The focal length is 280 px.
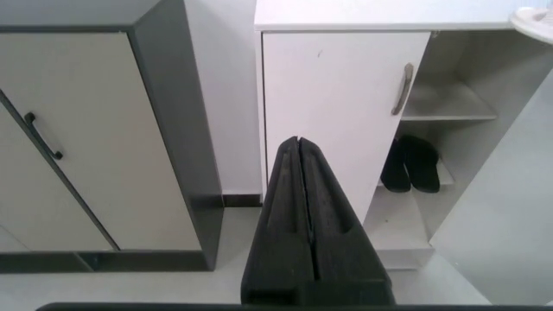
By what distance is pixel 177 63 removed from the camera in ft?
1.963

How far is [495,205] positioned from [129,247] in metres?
0.957

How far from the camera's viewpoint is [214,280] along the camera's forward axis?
915 mm

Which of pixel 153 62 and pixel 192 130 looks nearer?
pixel 153 62

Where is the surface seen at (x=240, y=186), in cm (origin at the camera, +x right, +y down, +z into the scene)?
(-13.5, 10.2, 106.2)

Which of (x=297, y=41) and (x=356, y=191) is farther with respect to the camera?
(x=356, y=191)

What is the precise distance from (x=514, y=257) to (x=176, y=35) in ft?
2.903

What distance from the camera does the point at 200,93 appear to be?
0.792 metres

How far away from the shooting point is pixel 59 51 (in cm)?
42.7

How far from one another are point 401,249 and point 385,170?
0.884 feet

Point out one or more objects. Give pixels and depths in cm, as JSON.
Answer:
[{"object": "shelf", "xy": [445, 104], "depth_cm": 63.3}]

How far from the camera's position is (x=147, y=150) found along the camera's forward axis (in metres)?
0.566

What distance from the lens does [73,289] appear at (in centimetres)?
88.8

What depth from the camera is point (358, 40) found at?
424 millimetres

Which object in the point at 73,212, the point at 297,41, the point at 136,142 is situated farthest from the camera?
the point at 73,212

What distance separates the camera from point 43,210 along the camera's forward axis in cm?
68.7

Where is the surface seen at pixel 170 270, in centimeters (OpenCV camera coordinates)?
(-34.9, 36.8, 92.7)

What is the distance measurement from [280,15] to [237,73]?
1.143 feet
